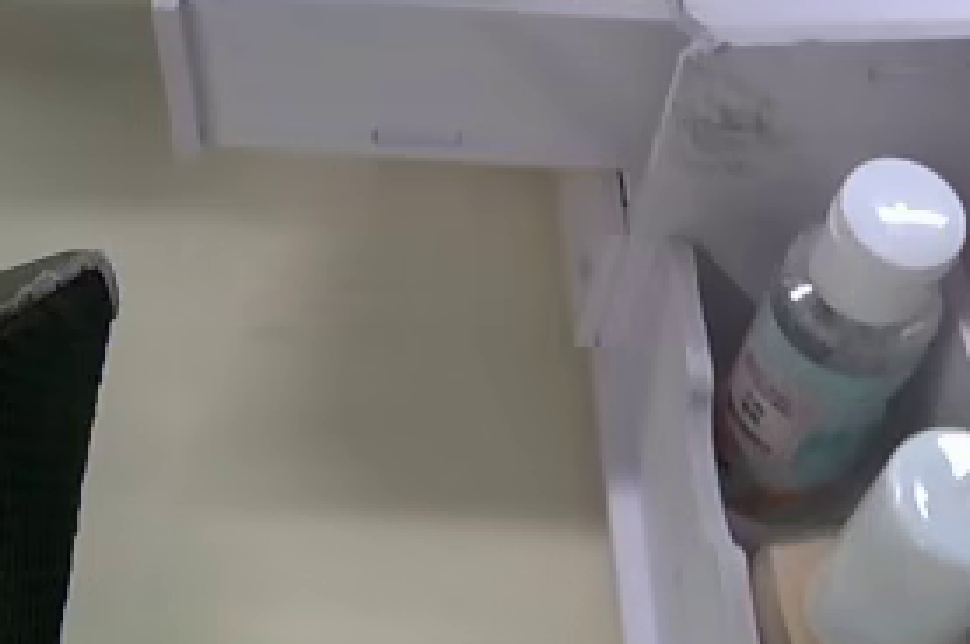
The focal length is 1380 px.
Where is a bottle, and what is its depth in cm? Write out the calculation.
Position in the image: (838, 337)
Opposite edges: (765, 305), (909, 377)
Size in the image = √((909 - 765)² + (377 - 305)²) = 161 px
True size ≈ 2.7 cm
Distance from the camera = focal length · true size / size in the image = 1380 · 2.7 / 161 = 23.1 cm
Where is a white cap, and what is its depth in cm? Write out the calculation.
Position in the image: (894, 239)
Opposite edges: (848, 312), (930, 169)
Size in the image = √((930 - 848)² + (312 - 169)²) = 165 px
True size ≈ 2.7 cm
Distance from the camera = focal length · true size / size in the image = 1380 · 2.7 / 165 = 22.6 cm
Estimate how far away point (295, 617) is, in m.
0.28
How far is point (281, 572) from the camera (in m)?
0.29
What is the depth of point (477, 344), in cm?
32.4
